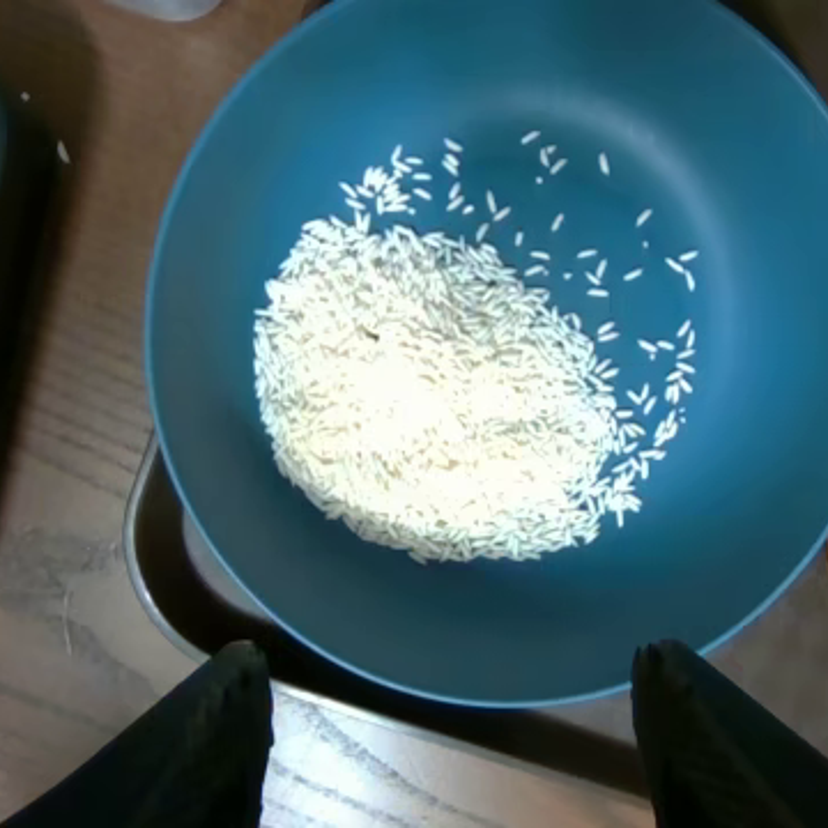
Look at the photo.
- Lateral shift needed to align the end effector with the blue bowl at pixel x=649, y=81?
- right 2.2 in
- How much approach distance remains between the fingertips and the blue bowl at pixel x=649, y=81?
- 6.5 in
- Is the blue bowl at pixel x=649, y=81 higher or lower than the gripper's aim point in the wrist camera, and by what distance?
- up 2.5 in
